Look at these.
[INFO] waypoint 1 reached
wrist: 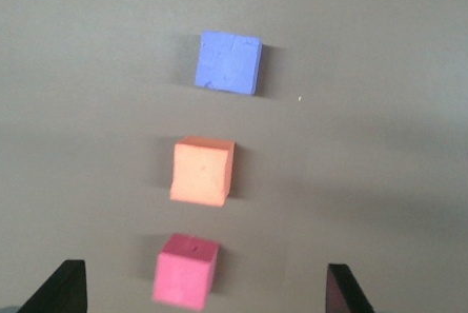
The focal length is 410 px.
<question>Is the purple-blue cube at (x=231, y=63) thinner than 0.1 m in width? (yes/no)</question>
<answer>Yes</answer>
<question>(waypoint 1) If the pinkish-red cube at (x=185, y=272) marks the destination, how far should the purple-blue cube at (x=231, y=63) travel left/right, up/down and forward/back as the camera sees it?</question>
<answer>Left by 0.051 m / down by 0.230 m / forward by 0.036 m</answer>
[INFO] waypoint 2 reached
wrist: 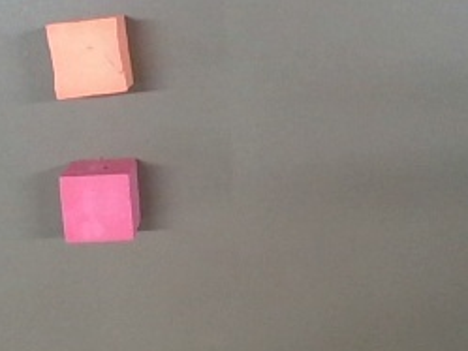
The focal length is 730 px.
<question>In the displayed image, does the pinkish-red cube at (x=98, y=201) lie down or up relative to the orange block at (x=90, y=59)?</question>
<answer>Down</answer>
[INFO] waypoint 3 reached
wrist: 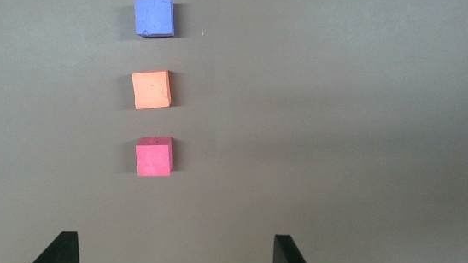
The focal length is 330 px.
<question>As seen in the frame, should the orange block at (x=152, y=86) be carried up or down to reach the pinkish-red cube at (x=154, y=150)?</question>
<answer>Down</answer>
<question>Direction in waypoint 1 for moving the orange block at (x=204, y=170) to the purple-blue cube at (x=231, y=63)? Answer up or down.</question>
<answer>Up</answer>
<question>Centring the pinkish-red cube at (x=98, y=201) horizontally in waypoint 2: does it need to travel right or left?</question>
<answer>Right</answer>
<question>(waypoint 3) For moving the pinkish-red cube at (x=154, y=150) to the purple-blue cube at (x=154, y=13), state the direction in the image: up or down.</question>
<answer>Up</answer>
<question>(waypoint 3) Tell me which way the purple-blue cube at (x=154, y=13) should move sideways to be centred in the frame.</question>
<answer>Right</answer>
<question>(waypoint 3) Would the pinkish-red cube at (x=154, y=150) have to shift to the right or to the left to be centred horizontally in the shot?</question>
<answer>Right</answer>
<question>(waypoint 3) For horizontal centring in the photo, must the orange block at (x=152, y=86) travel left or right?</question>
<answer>Right</answer>
